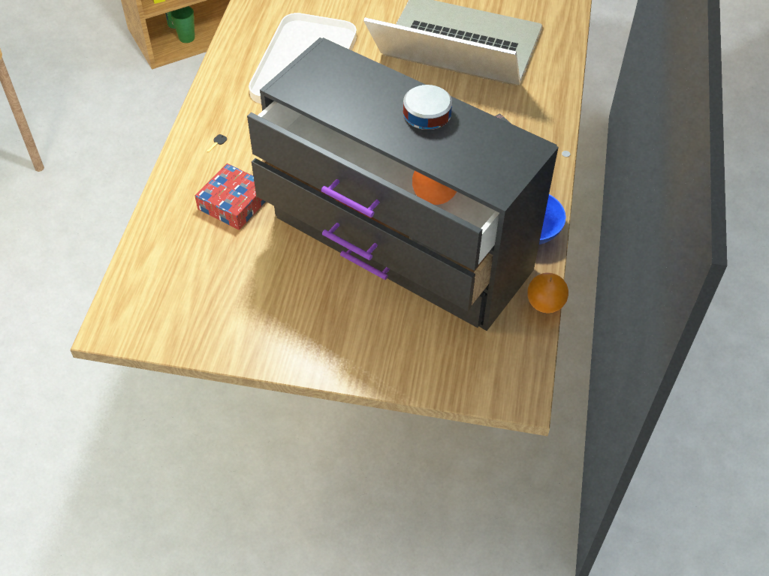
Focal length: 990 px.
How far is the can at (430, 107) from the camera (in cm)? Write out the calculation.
Real span ≈ 8.3 cm
Endpoints: (403, 107), (451, 107)
Apparent span = 451 - 403 = 48 px
Depth = focal length * real span / apparent span = 990 * 8.3 / 48 = 171.2 cm
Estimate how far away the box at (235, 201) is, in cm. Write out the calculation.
Real span ≈ 11.9 cm
Endpoints: (211, 179), (251, 216)
Apparent span = sqrt((251 - 211)^2 + (216 - 179)^2) = 54 px
Depth = focal length * real span / apparent span = 990 * 11.9 / 54 = 218.2 cm
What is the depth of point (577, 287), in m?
2.77
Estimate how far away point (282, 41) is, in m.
2.39
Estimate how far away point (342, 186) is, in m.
1.74
